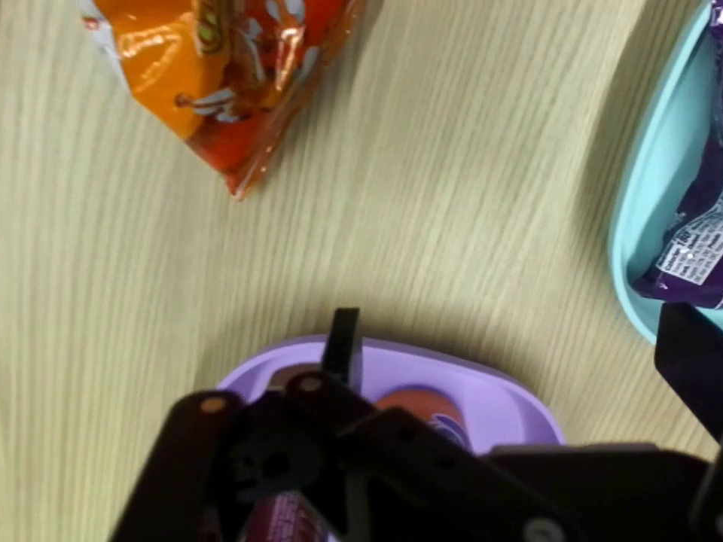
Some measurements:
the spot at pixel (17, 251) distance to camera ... 0.265 m.
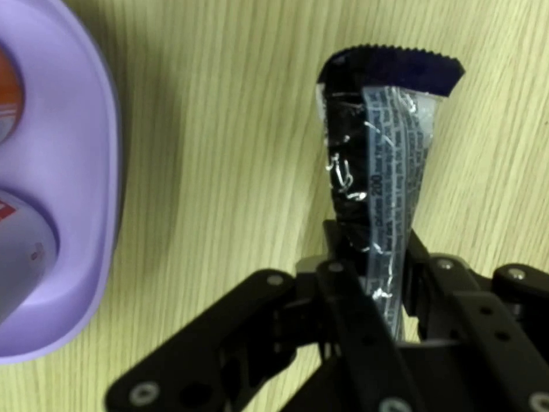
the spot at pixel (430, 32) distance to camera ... 0.192 m.
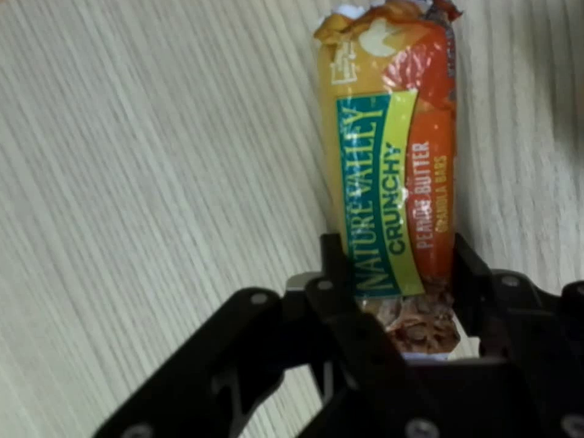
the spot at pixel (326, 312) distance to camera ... 0.112 m.
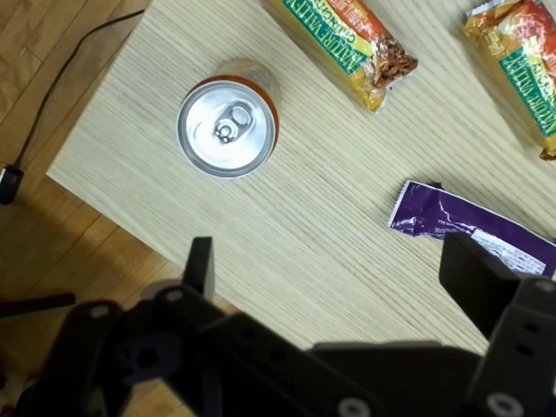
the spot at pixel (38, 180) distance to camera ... 1.134 m.
